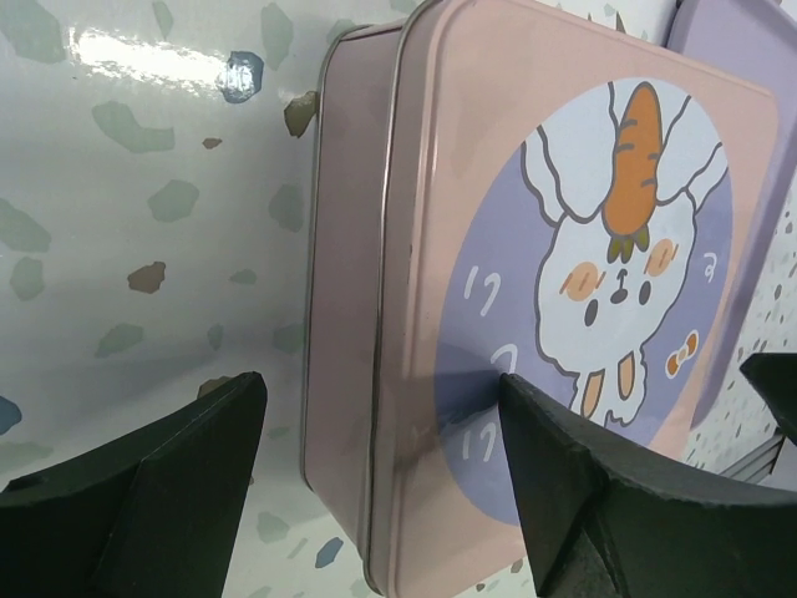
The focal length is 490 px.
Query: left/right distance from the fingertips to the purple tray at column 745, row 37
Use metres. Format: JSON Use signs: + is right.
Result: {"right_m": 0.224}
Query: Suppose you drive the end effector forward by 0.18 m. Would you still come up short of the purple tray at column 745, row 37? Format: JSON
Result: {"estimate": true}
